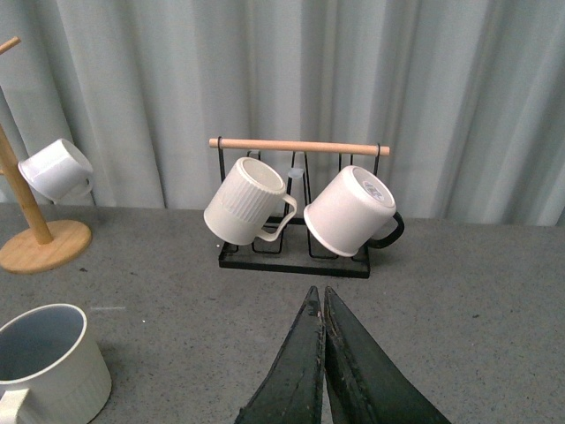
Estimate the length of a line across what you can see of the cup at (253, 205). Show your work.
Physical span ≈ 11.6 cm
Opposite edges: (229, 242), (276, 172)
Span in the image = √((276 - 229)² + (242 - 172)²) = 84 px
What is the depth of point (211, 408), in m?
0.347
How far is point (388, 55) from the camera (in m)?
0.525
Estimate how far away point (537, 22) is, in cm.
49.2
